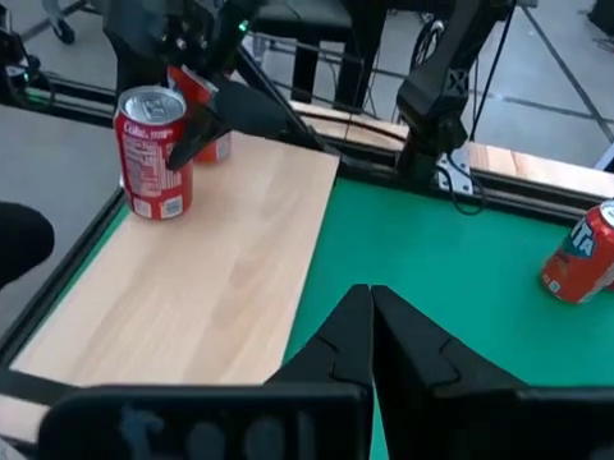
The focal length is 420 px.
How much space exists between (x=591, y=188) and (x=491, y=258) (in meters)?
0.282

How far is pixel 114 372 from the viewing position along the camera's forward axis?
13.00 inches

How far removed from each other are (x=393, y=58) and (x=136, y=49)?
2921 millimetres

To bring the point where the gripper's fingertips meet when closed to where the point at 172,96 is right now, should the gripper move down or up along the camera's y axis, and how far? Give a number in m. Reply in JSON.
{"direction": "up", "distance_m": 0.140}

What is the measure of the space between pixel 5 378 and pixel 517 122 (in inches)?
114.27

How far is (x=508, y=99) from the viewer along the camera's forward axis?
279.1 centimetres

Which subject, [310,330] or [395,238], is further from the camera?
[395,238]

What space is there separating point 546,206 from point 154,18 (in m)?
0.570

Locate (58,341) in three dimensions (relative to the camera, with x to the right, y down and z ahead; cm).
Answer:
(-19.9, 9.0, 34.2)

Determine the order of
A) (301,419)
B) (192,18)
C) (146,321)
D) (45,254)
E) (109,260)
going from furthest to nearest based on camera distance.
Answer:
1. (45,254)
2. (109,260)
3. (146,321)
4. (192,18)
5. (301,419)

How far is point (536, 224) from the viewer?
1.933 feet

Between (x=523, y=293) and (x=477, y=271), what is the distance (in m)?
0.060

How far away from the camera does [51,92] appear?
615 millimetres

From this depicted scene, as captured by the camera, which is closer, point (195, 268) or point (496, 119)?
point (195, 268)

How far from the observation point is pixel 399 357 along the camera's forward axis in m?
0.072

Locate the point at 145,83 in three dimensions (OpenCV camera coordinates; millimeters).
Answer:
(-150, -136, 395)

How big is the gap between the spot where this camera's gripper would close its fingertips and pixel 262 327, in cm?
27.7

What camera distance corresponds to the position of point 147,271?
1.300 feet

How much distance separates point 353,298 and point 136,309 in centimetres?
31.9

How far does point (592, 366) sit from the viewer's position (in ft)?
1.425

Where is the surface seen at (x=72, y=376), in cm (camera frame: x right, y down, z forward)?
(-17.9, 11.2, 32.5)

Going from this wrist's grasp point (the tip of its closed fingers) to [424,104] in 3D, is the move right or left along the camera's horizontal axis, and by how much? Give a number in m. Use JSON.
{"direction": "right", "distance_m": 0.130}

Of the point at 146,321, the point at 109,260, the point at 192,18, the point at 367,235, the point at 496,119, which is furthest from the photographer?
the point at 496,119

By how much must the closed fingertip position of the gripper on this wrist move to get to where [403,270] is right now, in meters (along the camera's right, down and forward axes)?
(0.100, 0.029, 0.387)

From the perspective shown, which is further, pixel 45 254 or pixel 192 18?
pixel 45 254

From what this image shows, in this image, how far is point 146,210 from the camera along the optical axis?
16.82 inches

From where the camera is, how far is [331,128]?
2.124 ft
